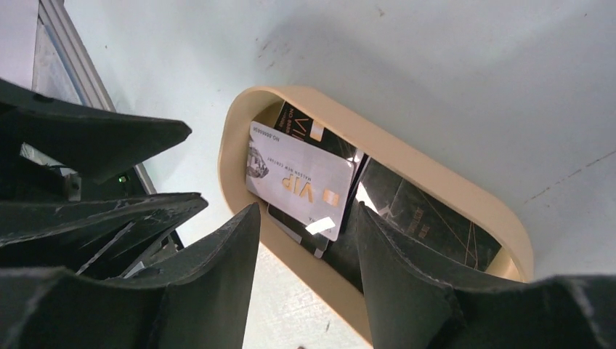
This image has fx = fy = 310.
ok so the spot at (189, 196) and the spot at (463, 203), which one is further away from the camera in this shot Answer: The spot at (189, 196).
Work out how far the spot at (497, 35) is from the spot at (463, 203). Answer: Approximately 3.1 in.
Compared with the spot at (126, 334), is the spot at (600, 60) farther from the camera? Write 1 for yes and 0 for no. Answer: 1
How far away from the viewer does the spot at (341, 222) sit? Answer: Approximately 7.5 in.
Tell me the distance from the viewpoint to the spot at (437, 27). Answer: Approximately 6.1 in.
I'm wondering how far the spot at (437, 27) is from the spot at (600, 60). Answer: Approximately 2.6 in.
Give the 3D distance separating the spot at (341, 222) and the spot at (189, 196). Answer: Approximately 3.5 in.
